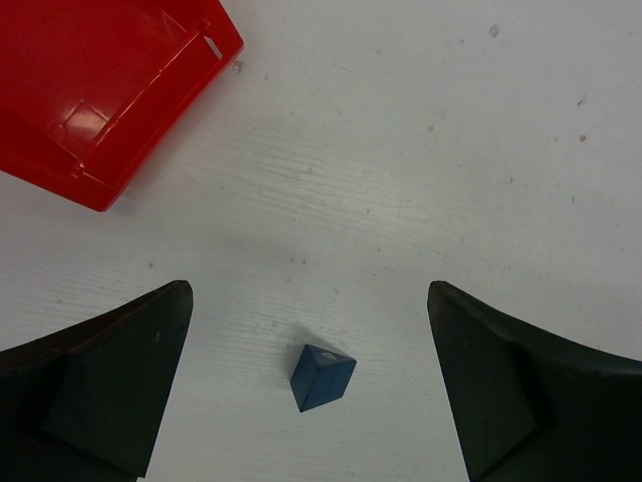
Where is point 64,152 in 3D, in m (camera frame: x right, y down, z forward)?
(-0.138, -0.048, 0.211)

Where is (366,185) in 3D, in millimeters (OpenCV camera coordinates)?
(31, -37, 264)

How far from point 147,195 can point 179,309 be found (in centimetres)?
12.2

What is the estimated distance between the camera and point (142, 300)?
0.394 feet

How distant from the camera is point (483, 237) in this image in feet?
0.946

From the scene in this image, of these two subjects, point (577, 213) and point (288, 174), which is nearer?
point (288, 174)

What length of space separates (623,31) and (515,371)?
34.0 centimetres

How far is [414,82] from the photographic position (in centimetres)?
26.3

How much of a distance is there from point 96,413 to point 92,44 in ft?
0.686

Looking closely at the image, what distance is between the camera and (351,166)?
0.854 feet

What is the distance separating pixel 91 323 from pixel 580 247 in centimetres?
33.9

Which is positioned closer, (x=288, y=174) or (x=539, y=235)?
(x=288, y=174)

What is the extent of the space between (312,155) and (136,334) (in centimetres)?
17.3

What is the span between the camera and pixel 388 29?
0.837 feet

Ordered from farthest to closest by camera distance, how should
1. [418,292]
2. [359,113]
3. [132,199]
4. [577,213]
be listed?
[577,213], [418,292], [359,113], [132,199]

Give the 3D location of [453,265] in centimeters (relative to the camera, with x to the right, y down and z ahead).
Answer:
(9.7, 1.8, 28.6)

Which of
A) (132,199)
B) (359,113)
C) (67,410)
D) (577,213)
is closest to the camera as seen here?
(67,410)

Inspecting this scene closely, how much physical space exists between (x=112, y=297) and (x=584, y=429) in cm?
24.4

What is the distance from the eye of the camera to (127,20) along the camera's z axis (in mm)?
220

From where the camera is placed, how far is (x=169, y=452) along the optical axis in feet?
0.840

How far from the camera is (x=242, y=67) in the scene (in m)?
0.239

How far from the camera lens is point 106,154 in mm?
190
